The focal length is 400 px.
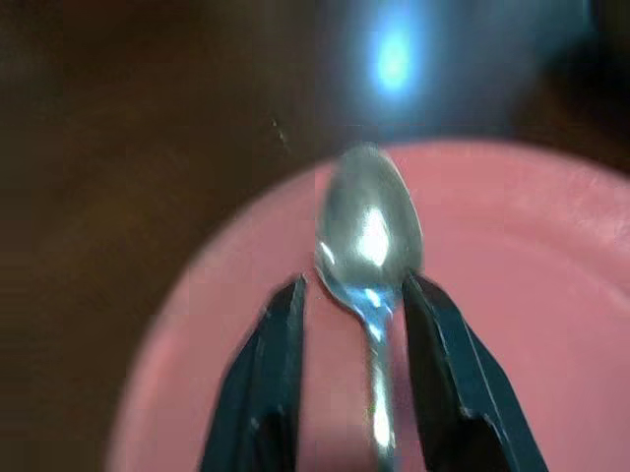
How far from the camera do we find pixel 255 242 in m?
0.14

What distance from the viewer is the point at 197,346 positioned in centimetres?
12.6

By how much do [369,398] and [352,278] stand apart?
3.4 cm

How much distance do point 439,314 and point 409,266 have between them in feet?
0.12

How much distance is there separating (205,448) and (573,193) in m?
0.14

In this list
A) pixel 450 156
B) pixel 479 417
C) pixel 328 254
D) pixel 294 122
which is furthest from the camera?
pixel 294 122

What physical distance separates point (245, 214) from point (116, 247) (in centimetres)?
5.7

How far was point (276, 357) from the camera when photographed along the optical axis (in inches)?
3.02

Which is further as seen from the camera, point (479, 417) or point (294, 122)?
point (294, 122)

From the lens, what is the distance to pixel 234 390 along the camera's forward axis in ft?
0.23

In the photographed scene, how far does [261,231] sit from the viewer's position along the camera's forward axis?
0.474 ft

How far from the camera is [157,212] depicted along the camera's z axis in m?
0.17

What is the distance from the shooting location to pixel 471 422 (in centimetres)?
6.4

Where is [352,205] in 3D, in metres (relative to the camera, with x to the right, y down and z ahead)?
(0.011, -0.009, 0.124)

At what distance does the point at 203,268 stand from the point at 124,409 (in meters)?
0.05

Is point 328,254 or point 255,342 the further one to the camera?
point 328,254

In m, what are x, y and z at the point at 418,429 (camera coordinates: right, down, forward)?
(0.021, 0.041, 0.084)

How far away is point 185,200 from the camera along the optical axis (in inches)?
6.70

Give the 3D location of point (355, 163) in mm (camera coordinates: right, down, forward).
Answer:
(12, -23, 130)

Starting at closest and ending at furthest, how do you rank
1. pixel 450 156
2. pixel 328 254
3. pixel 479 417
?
1. pixel 479 417
2. pixel 328 254
3. pixel 450 156

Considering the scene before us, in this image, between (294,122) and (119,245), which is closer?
(119,245)

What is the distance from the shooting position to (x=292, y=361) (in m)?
0.08

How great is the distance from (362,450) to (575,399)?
0.203ft
